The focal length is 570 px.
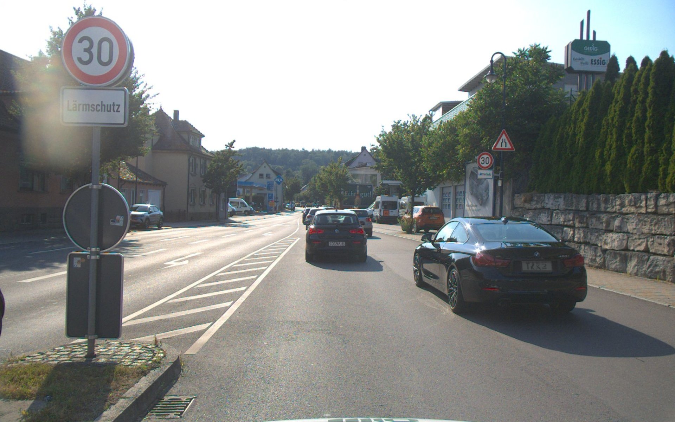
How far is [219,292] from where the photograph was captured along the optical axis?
10.5 meters

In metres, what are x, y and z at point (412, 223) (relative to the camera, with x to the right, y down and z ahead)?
(4.22, 0.94, 34.50)

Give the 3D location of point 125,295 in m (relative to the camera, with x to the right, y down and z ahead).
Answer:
(-3.83, 1.48, 10.00)

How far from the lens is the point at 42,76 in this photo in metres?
26.2

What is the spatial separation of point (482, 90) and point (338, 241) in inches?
393

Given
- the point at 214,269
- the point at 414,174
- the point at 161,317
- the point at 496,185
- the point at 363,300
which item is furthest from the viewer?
the point at 414,174

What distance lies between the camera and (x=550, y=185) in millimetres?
18660

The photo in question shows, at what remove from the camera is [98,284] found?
11.4m

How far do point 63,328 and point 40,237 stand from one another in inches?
891

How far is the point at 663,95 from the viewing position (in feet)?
44.9

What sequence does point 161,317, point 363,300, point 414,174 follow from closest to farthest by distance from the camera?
point 161,317
point 363,300
point 414,174

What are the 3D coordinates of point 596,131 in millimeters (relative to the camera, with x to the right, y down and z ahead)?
(7366, -2100, 16471)

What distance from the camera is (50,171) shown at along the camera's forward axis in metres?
27.6

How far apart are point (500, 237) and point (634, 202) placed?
756 cm

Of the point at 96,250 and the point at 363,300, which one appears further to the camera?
the point at 96,250

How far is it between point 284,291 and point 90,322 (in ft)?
12.0

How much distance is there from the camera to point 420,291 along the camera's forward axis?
10.6 meters

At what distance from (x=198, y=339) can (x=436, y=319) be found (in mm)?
3267

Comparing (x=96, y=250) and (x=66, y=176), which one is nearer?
(x=96, y=250)

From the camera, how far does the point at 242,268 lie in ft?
47.1

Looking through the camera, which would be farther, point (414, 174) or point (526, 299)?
point (414, 174)

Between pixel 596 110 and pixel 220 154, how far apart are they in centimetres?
4665

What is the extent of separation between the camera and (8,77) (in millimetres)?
32311
